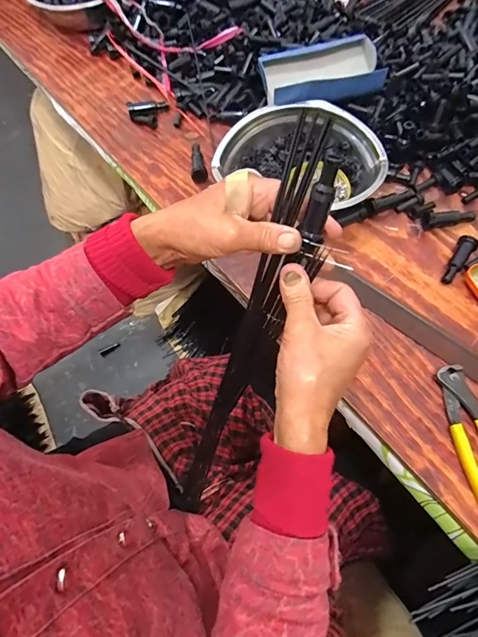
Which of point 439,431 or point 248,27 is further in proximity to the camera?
point 248,27

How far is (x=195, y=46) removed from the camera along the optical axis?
671mm

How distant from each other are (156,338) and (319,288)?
1054 mm

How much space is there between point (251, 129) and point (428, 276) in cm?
31.5

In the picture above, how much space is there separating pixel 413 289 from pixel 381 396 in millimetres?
147

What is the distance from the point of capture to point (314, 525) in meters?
0.274

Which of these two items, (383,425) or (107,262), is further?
(383,425)

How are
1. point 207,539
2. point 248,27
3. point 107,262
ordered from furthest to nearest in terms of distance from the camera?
point 248,27 → point 207,539 → point 107,262

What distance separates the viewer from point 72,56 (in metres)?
0.743

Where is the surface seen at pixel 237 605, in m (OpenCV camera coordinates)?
(-0.001, 0.206, 0.275)

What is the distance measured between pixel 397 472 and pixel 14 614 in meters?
0.372

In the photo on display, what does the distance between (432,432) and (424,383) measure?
5.3cm

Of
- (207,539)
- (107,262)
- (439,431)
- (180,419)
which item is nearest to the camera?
(107,262)

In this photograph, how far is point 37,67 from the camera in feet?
2.365

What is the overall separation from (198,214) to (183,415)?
0.376 m

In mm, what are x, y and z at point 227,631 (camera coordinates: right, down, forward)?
(-8, 223, 273)

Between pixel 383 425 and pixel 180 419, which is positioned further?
pixel 180 419

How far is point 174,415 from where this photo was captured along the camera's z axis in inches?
22.87

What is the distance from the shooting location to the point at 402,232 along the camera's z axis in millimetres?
521

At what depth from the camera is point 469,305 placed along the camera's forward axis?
18.52 inches

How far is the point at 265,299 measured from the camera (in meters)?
0.356

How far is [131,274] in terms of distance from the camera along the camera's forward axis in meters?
0.332

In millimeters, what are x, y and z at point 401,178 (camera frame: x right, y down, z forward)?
(232, -200, 546)
